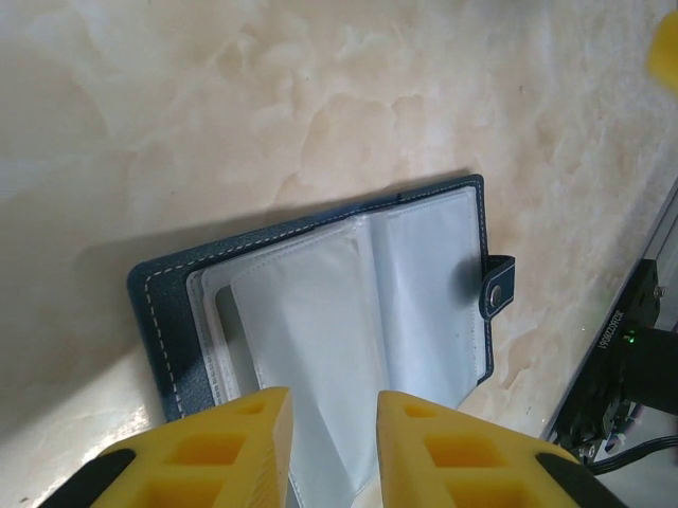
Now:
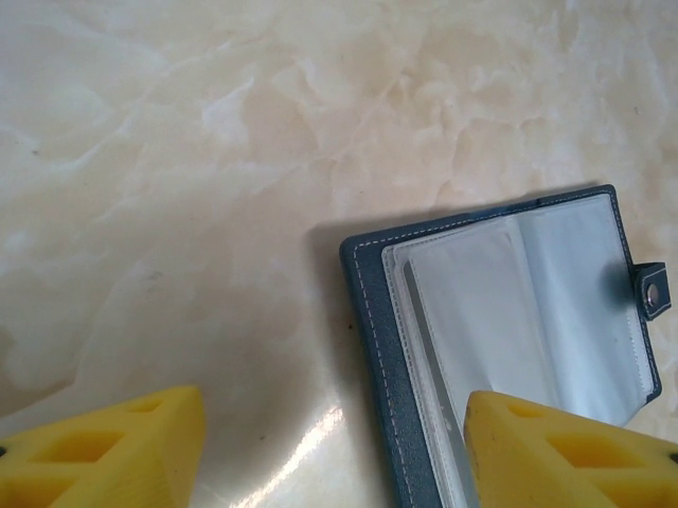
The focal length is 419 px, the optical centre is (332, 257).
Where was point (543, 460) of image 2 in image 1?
on the gripper
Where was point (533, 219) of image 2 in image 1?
[386, 222]
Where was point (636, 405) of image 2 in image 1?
[466, 391]
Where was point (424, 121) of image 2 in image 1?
[268, 97]
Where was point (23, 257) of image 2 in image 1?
out of view
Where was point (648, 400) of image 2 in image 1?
[479, 383]
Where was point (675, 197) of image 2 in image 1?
[541, 182]
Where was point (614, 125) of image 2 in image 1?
[497, 105]
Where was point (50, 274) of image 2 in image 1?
out of view
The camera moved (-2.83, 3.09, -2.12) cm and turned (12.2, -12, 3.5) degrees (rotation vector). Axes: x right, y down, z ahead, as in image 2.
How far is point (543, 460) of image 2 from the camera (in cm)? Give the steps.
Match in image 1: it moves with the camera, so can't triangulate
Estimated depth ≈ 6.2 cm
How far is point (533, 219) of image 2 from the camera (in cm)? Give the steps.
Match in image 1: (386, 222)
Lens distortion: small
Corrected for the turn = (386, 222) rotated by (-12.2, 12, -3.5) degrees = (480, 306)
Shift in y = 306 − 219 = 87 px
Pixels from centre = 306 − 257 = 49 px
Depth = (focal length × move down − pixels from centre × move ahead) / shift = (419 × 3.09 − 49 × (-2.12)) / 87 = (1294.71 − (-103.88)) / 87 = 1398.59 / 87 = 16.1 cm
